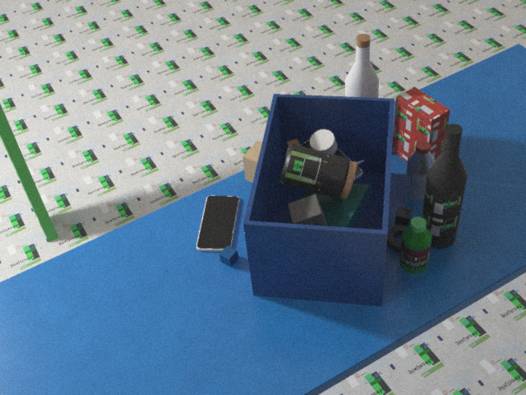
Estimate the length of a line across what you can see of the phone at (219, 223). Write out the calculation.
Real size ~ 8.0 cm
Edges: (201, 220), (235, 226)
Apparent size = sqrt((235 - 201)**2 + (226 - 220)**2) = 35 px
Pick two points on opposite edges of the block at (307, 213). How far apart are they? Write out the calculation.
Real size ~ 6.0 cm
Edges: (291, 219), (321, 209)
Apparent size = sqrt((321 - 291)**2 + (219 - 209)**2) = 32 px
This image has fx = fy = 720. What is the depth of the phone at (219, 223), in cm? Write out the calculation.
Distance from the camera = focal length * real size / apparent size = 720 * 8.0 / 35 = 164.6 cm
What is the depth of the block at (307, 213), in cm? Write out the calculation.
Distance from the camera = focal length * real size / apparent size = 720 * 6.0 / 32 = 135.0 cm
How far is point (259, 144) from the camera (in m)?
1.664
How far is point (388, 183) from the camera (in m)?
1.347
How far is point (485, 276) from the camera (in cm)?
145.2
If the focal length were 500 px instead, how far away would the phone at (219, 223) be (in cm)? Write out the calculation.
Distance from the camera = focal length * real size / apparent size = 500 * 8.0 / 35 = 114.3 cm
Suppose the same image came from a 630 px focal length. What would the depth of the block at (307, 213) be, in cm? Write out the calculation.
Distance from the camera = focal length * real size / apparent size = 630 * 6.0 / 32 = 118.1 cm
